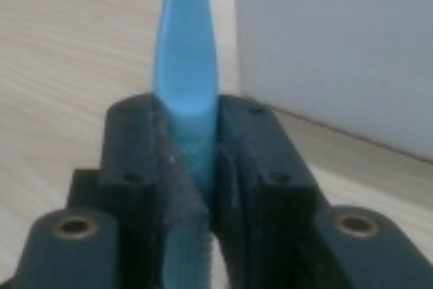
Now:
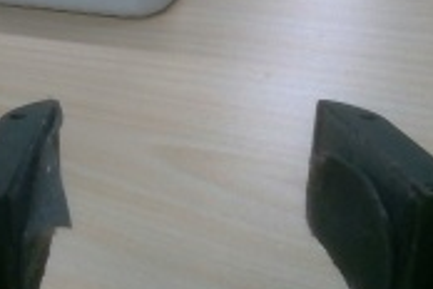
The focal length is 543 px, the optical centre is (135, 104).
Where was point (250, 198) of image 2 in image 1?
out of view
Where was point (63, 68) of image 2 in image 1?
hidden
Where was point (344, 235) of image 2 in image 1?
on the gripper
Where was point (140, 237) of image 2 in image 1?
out of view
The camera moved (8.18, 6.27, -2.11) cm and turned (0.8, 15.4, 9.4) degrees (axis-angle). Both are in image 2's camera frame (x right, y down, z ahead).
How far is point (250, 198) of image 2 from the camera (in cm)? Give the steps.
Same point in image 1: out of view, so can't triangulate
Depth by eye ≈ 18.1 cm
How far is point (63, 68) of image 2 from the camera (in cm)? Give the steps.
Same point in image 1: hidden, so can't triangulate
Depth by eye ≈ 26.3 cm
